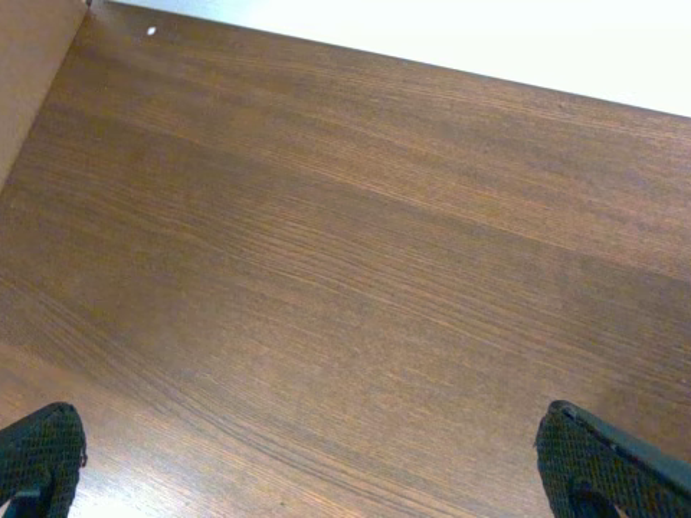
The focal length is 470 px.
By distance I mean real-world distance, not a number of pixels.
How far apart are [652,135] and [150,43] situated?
544 mm

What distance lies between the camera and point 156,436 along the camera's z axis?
445 mm

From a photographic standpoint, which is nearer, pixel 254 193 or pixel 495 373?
pixel 495 373

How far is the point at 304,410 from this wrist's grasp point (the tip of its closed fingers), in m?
0.353

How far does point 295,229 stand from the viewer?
1.539 ft

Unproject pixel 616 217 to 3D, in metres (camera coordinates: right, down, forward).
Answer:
(0.241, -0.036, 0.429)

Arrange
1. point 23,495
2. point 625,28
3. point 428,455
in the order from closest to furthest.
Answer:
1. point 23,495
2. point 428,455
3. point 625,28

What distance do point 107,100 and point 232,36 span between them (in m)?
0.167

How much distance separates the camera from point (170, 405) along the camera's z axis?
449 mm

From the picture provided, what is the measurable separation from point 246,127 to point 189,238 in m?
0.135

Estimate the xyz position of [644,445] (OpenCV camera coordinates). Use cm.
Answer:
(4.7, 2.9, 7.6)

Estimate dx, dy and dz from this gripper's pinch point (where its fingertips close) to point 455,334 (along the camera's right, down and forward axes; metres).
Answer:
(0.105, 0.034, 0.332)

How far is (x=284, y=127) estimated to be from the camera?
1.624 ft

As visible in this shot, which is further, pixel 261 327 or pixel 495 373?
pixel 261 327

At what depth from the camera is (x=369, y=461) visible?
0.414 meters

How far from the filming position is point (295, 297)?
0.454 metres

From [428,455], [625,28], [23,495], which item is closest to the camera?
[23,495]

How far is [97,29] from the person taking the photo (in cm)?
56.2

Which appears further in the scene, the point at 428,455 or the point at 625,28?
the point at 625,28

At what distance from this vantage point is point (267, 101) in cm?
50.5

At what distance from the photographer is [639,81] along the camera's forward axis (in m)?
0.440

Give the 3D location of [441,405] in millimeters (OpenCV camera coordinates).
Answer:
(83, 128, 415)

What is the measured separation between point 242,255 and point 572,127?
0.341m

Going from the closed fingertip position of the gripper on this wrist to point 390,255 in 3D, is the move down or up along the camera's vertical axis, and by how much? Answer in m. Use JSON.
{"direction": "up", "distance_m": 0.037}

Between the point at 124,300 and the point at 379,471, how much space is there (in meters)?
0.308

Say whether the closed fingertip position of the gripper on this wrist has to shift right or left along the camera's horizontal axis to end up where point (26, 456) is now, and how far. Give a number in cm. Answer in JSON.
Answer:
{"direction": "left", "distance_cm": 4.6}

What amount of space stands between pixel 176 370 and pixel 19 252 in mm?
244
